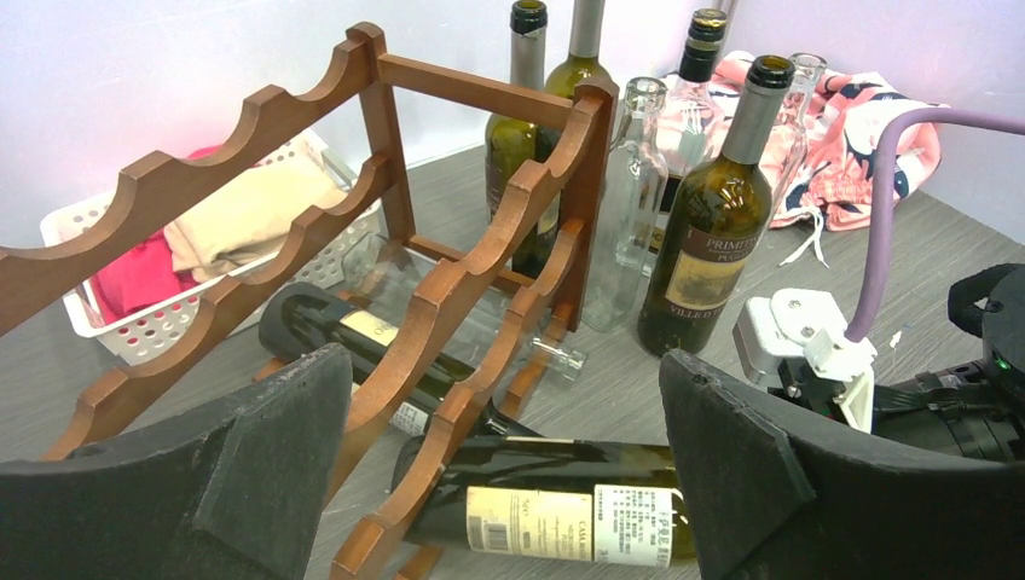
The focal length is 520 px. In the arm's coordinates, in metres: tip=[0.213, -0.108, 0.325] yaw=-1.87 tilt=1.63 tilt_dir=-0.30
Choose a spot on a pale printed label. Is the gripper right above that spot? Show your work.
Pale printed label: pixel (525, 522)
Going straight down, the gripper lands: below the picture
Gap right in the picture ≈ 0.011 m
Gap up in the picture ≈ 0.029 m
Picture right, in the arm's axes = (cos(yaw), sin(yaw)) = (cos(-1.87), sin(-1.87)) = (-0.295, -0.956)
Picture up, in the arm's axes = (-sin(yaw), cos(yaw)) = (0.956, -0.295)
Move = gap right × picture right + gap up × picture up = 0.011 × (-0.295, -0.956) + 0.029 × (0.956, -0.295) = (0.024, -0.019) m
Target = tip + move = (0.213, -0.108) + (0.024, -0.019) = (0.237, -0.127) m
Distance to move = √(0.024² + (-0.019)²) = 0.031 m
Lined up (within 0.02 m)? 0.031 ≥ 0.02, so no
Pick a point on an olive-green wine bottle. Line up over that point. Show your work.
Olive-green wine bottle: pixel (721, 214)
Going straight down, the gripper lands: below the picture
Gap right in the picture ≈ 0.160 m
Gap up in the picture ≈ 0.227 m
Picture right, in the arm's axes = (cos(yaw), sin(yaw)) = (cos(-1.87), sin(-1.87)) = (-0.295, -0.956)
Picture up, in the arm's axes = (-sin(yaw), cos(yaw)) = (0.956, -0.295)
Move = gap right × picture right + gap up × picture up = 0.160 × (-0.295, -0.956) + 0.227 × (0.956, -0.295) = (0.170, -0.220) m
Target = tip + move = (0.213, -0.108) + (0.170, -0.220) = (0.383, -0.328) m
Distance to move = √(0.170² + (-0.220)²) = 0.278 m
Lined up before the move (within 0.02 m)? 0.278 ≥ 0.02, so no
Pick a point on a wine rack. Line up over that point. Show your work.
Wine rack: pixel (40, 271)
Going straight down, the gripper lands: below the picture
Gap right in the picture ≈ -0.243 m
Gap up in the picture ≈ 0.102 m
Picture right, in the arm's axes = (cos(yaw), sin(yaw)) = (cos(-1.87), sin(-1.87)) = (-0.295, -0.956)
Picture up, in the arm's axes = (-sin(yaw), cos(yaw)) = (0.956, -0.295)
Move = gap right × picture right + gap up × picture up = -0.243 × (-0.295, -0.956) + 0.102 × (0.956, -0.295) = (0.169, 0.202) m
Target = tip + move = (0.213, -0.108) + (0.169, 0.202) = (0.382, 0.094) m
Distance to move = √(0.169² + 0.202²) = 0.263 m
Lined up before the move (within 0.02 m)? 0.263 ≥ 0.02, so no
